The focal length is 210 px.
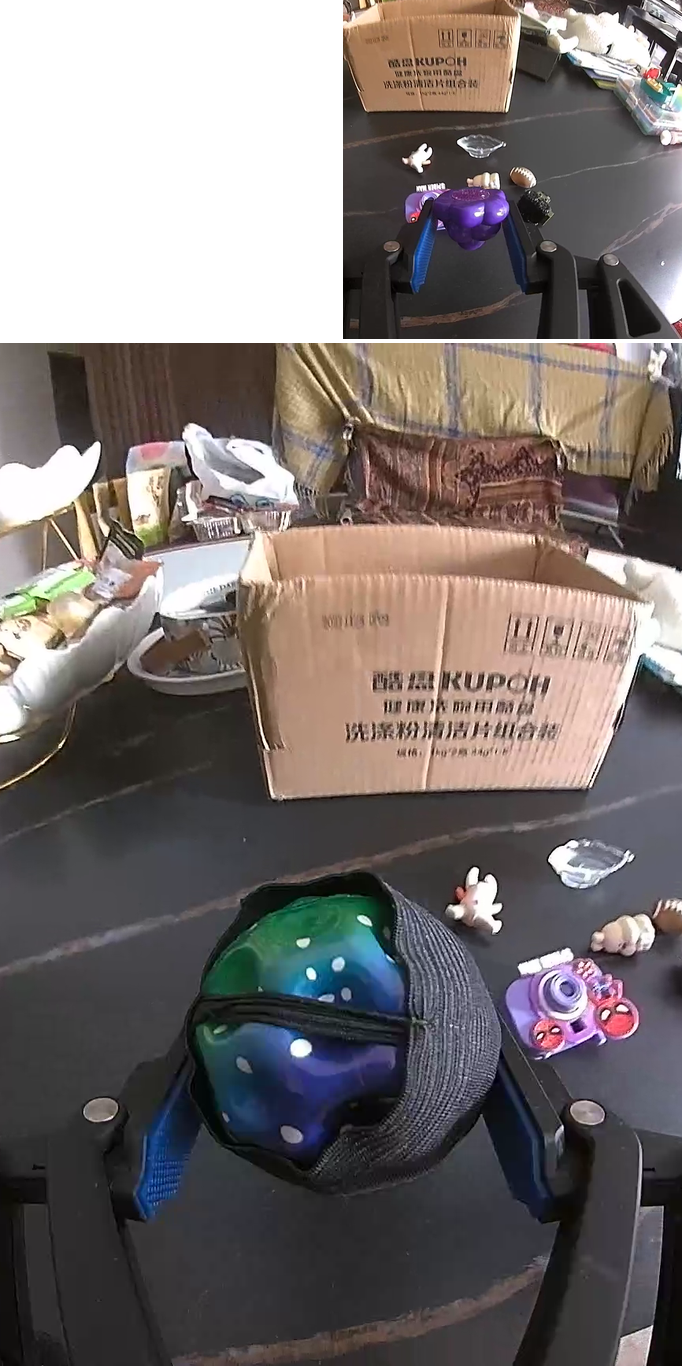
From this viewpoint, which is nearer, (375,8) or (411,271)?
(411,271)

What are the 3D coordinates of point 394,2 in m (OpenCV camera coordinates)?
(-0.193, -0.295, 0.247)

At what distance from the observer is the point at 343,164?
22.2 centimetres

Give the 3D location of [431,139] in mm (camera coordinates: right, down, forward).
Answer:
(-108, -41, 273)

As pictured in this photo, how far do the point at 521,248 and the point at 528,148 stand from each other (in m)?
0.216

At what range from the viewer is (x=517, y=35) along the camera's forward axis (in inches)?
8.71

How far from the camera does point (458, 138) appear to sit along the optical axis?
0.279 meters

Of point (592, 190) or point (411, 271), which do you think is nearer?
point (411, 271)

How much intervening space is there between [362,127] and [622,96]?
49.9 cm

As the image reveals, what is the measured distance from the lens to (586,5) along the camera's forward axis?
1.239 m

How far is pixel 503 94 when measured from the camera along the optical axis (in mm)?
290

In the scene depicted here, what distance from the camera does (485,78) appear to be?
263 mm

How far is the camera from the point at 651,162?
314 mm

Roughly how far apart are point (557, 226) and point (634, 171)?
0.540 ft

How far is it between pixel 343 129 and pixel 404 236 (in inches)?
11.67

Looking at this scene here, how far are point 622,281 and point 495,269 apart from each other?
6.04 inches

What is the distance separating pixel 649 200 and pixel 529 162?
0.632ft

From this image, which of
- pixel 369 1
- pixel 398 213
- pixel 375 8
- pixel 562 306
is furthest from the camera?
pixel 369 1

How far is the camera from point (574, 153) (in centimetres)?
29.6

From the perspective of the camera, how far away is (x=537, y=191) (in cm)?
25.2

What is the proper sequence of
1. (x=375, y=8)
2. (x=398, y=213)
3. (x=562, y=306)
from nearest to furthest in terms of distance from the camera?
(x=562, y=306), (x=398, y=213), (x=375, y=8)

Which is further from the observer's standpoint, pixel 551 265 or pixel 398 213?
pixel 398 213

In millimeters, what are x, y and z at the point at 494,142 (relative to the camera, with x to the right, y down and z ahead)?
(-23, -34, 265)
